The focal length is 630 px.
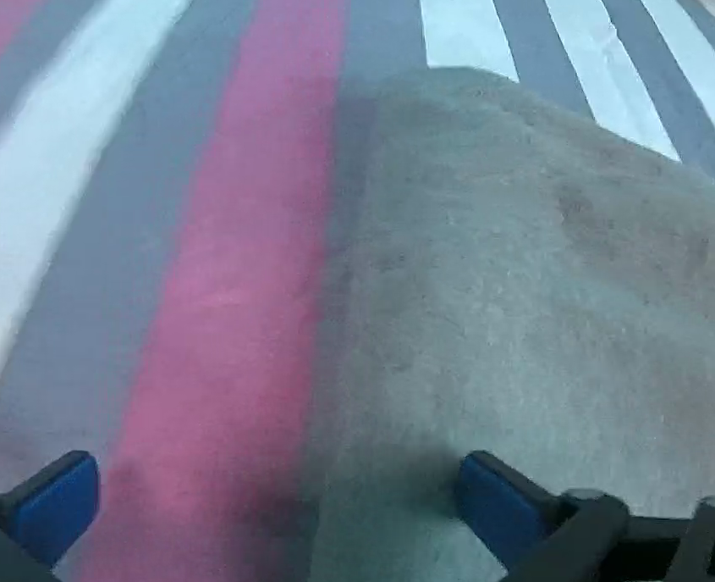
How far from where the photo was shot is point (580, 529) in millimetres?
87

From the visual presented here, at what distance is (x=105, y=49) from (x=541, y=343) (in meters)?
0.271

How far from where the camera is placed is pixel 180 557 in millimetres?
153

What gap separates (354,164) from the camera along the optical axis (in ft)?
0.885

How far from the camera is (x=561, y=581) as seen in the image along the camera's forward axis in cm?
7.4

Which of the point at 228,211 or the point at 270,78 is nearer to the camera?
the point at 228,211

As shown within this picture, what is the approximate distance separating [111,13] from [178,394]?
10.52 inches

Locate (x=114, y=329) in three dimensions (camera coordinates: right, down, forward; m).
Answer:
(-0.078, 0.012, 0.192)

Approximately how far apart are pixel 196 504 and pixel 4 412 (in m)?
0.065

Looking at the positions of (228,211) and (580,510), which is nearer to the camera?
(580,510)

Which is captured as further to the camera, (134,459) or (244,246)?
(244,246)

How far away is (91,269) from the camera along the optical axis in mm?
205

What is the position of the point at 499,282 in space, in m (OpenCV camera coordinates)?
(0.044, -0.003, 0.189)

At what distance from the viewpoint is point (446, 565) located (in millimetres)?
139

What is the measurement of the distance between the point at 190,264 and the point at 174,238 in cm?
1.4

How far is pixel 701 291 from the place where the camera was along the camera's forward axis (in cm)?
21.4

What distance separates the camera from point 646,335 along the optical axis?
0.196 metres

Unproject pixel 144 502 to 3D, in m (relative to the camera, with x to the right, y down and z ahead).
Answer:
(-0.059, 0.059, 0.160)

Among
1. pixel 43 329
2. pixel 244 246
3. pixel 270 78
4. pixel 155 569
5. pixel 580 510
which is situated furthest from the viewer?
pixel 270 78

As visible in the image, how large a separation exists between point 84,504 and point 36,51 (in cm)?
27.6

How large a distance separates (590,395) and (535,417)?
2.4cm

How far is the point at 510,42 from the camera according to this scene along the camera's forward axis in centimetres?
38.1

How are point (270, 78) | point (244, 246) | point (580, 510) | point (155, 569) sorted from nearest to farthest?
point (580, 510) < point (155, 569) < point (244, 246) < point (270, 78)
